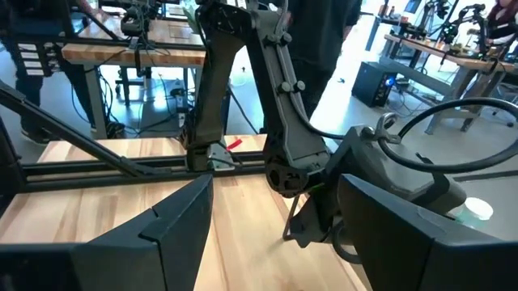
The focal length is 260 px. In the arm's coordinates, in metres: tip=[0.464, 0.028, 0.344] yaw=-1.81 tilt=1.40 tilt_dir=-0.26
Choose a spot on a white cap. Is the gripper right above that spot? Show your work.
White cap: pixel (477, 205)
Going straight down, the gripper lands: below the picture
Gap right in the picture ≈ 0.257 m
Gap up in the picture ≈ 0.138 m
Picture right, in the arm's axes = (cos(yaw), sin(yaw)) = (cos(-1.81), sin(-1.81)) = (-0.237, -0.972)
Picture up, in the arm's axes = (-sin(yaw), cos(yaw)) = (0.972, -0.237)
Move = gap right × picture right + gap up × picture up = 0.257 × (-0.237, -0.972) + 0.138 × (0.972, -0.237) = (0.073, -0.283) m
Goal = tip + move = (0.464, 0.028) + (0.073, -0.283) = (0.537, -0.255) m
Length of the move = √(0.073² + (-0.283)²) = 0.292 m
Lined up (within 0.02 m)? 0.292 ≥ 0.02, so no
